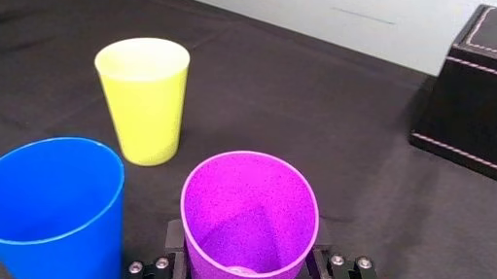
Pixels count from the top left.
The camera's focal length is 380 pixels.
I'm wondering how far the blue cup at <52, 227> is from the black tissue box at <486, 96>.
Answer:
The distance is about 12.0 inches.
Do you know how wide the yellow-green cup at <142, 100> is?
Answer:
Probably around 2.1 inches.
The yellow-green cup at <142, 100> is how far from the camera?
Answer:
Looks like 9.8 inches.
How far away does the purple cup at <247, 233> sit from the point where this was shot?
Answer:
Depth: 7.7 inches.
